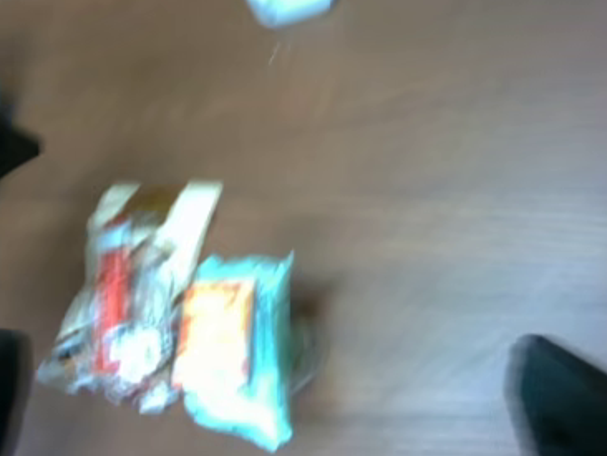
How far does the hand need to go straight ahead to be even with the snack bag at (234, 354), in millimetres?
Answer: 213 millimetres.
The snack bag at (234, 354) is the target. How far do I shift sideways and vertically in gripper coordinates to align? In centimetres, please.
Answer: It's 2.8 centimetres left and 20.6 centimetres down.
